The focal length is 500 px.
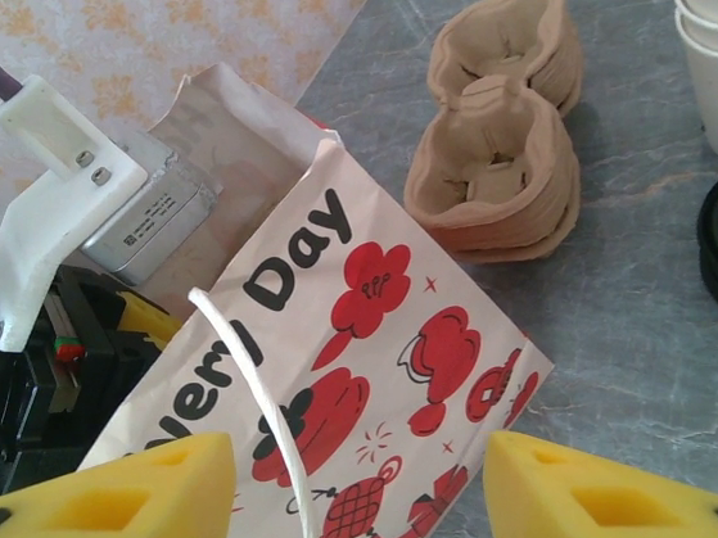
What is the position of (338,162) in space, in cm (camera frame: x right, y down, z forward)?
(-0.7, -3.5, 16.6)

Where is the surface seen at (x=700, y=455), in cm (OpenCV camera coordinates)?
(19.0, 10.4, 27.8)

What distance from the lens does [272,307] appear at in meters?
0.166

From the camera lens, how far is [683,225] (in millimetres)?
334

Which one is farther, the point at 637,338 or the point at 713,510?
the point at 637,338

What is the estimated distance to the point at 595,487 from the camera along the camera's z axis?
0.070 m

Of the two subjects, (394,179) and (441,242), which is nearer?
(441,242)

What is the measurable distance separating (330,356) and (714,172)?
31.0 centimetres

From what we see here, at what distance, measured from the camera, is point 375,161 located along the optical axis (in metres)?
0.526

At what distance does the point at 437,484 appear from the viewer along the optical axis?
282 millimetres

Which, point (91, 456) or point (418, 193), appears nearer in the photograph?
point (91, 456)

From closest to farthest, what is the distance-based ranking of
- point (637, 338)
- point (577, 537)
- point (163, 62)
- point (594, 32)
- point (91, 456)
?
1. point (577, 537)
2. point (91, 456)
3. point (637, 338)
4. point (594, 32)
5. point (163, 62)

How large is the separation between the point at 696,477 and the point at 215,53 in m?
0.653

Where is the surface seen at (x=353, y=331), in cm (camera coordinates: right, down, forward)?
(-0.2, 2.4, 19.0)

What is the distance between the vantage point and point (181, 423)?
159mm

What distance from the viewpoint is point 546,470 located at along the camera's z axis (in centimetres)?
7.4

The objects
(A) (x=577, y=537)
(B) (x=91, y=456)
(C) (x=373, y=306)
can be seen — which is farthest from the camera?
(C) (x=373, y=306)

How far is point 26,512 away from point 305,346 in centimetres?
11.7

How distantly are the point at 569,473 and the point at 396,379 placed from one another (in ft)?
0.484

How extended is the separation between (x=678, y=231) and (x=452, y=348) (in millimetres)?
207

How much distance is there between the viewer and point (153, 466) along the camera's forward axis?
0.247 ft

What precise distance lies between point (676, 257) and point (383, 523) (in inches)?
9.85

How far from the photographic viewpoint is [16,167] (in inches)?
21.24
